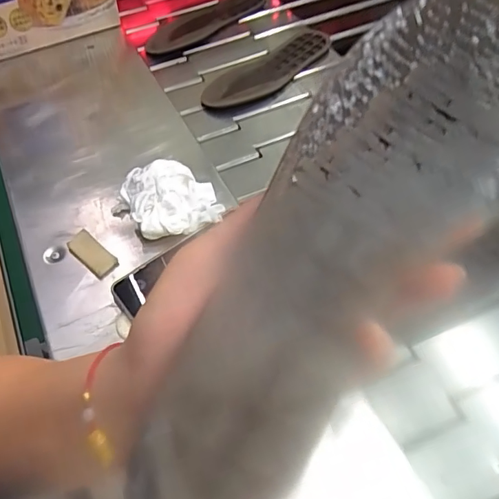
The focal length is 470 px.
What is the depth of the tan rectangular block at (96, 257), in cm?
51.2
